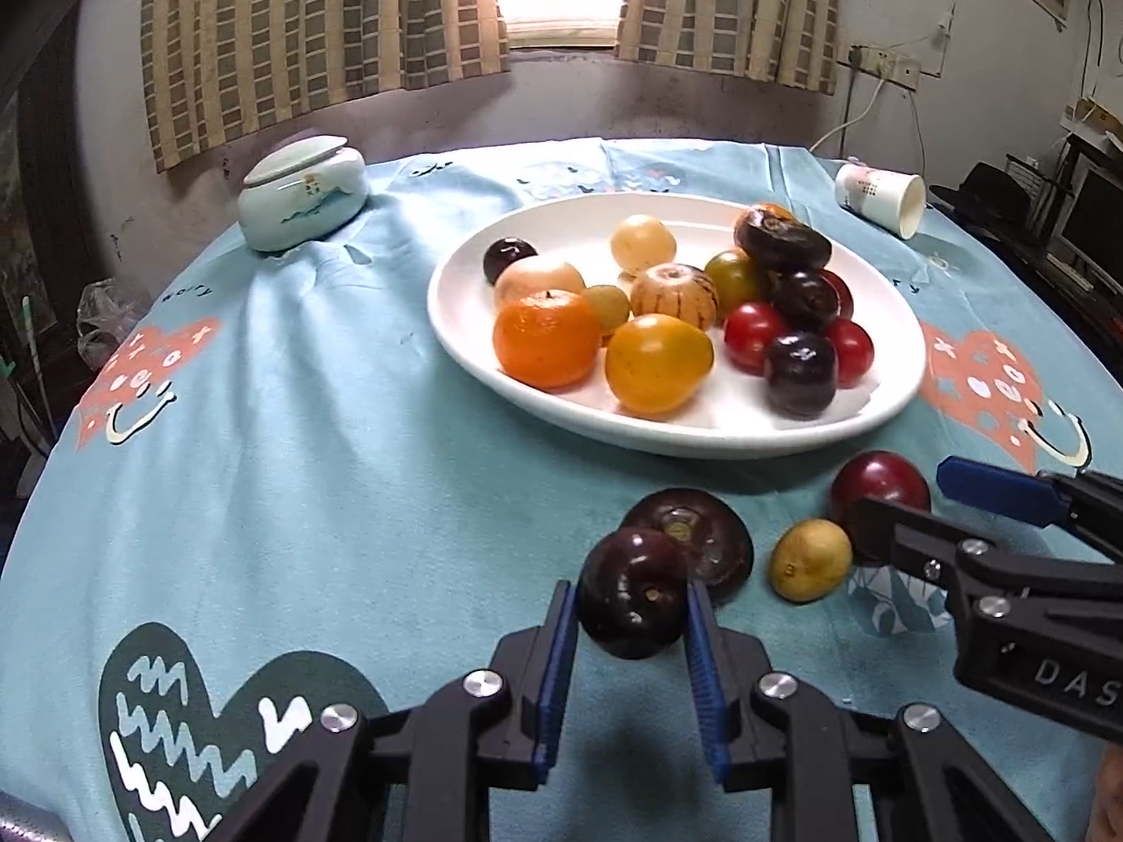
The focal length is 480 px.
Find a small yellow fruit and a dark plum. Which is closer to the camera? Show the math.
Small yellow fruit: pixel (809, 559), depth: about 14.3 cm
Dark plum: pixel (628, 581), depth: about 10.8 cm
Comparison: 10.8 < 14.3
Closer: dark plum
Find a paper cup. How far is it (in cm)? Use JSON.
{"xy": [880, 193], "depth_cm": 37.0}
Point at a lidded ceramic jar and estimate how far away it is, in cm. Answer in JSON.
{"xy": [303, 193], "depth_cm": 29.2}
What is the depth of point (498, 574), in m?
0.15
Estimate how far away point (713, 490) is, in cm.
18.0
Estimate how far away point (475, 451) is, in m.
0.19
